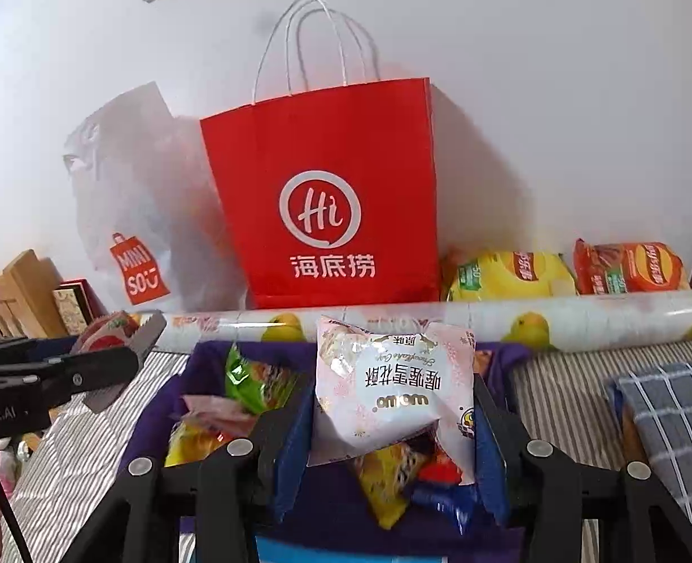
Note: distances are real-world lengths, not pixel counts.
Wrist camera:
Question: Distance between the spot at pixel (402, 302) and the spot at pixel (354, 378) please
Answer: Approx. 28.0 cm.

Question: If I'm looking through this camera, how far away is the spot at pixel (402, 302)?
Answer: Approx. 37.5 cm.

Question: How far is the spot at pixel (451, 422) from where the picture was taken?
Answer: Approx. 8.7 cm.

